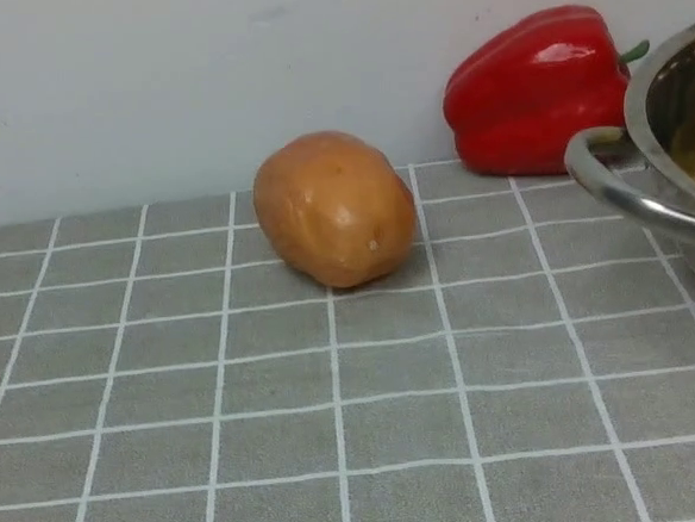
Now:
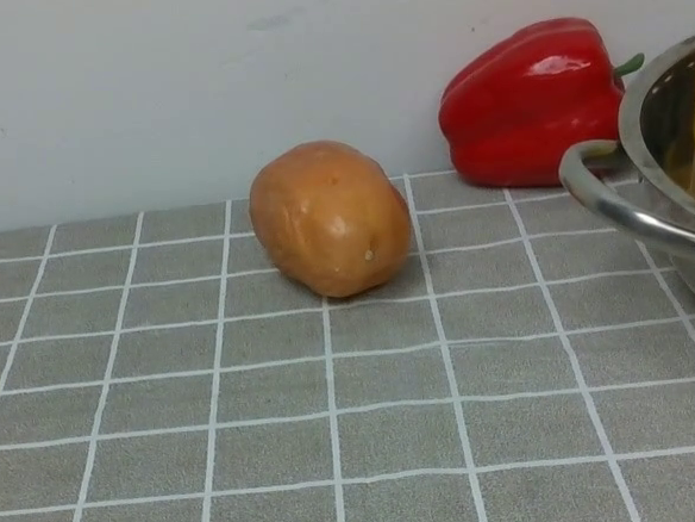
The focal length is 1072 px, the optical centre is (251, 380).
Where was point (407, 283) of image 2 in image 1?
[412, 272]
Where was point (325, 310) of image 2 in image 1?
[330, 300]
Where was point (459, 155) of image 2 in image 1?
[464, 144]
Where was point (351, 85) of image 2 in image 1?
[354, 74]
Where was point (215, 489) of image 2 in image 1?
[220, 481]
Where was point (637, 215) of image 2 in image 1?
[643, 201]
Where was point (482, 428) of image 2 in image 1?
[487, 418]
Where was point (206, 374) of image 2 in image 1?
[211, 366]
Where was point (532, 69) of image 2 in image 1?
[537, 57]
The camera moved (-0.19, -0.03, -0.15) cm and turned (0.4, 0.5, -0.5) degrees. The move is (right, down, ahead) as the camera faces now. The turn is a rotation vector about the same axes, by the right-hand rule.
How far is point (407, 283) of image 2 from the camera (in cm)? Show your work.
Match in image 1: (412, 272)
Lens distortion: small
Without the rotation = (412, 272) rotated by (-0.4, -0.5, 0.5) degrees = (403, 281)
Shift in x = 403 - 407 = -4 px, too small to triangulate
Depth by eye ≈ 48.6 cm
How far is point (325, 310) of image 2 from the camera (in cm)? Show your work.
Match in image 1: (330, 300)
Lens distortion: small
Without the rotation = (330, 300) rotated by (-0.4, -0.5, 0.5) degrees = (321, 308)
Shift in x = 321 - 325 = -4 px, too small to triangulate
Depth by eye ≈ 47.6 cm
